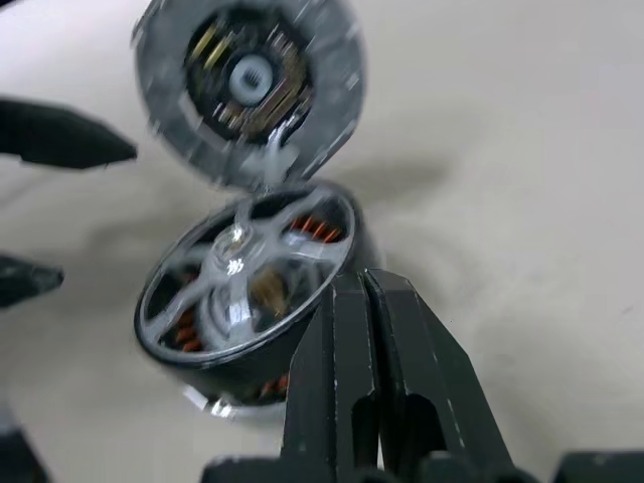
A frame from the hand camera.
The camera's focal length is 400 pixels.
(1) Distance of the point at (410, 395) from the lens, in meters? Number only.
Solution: 0.061
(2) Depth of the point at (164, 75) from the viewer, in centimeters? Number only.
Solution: 17.1
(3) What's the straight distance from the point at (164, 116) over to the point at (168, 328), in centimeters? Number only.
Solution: 9.5
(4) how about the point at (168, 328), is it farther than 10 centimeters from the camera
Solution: Yes.
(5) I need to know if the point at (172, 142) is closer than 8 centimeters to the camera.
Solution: No.
